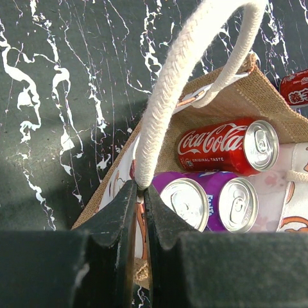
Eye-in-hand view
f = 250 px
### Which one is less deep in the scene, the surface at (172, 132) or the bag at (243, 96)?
the bag at (243, 96)

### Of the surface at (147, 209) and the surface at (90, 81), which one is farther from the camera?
the surface at (90, 81)

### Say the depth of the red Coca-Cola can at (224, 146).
26.1cm

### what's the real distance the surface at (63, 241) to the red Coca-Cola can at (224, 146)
24.5cm

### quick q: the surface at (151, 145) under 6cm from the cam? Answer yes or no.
no

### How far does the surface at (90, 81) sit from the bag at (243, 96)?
17.1cm

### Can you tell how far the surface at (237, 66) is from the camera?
16.2cm

